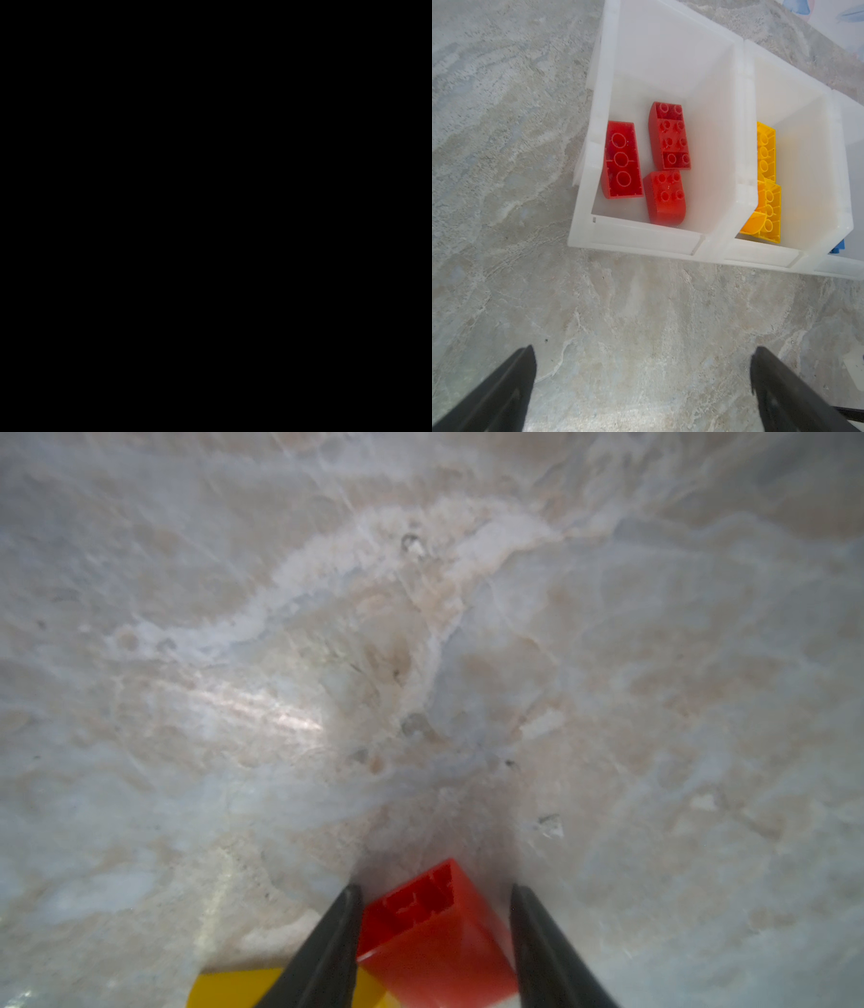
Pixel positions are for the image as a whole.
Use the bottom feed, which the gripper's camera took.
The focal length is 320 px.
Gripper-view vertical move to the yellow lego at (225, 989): Down.
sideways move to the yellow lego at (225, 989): 0.064 m to the left.
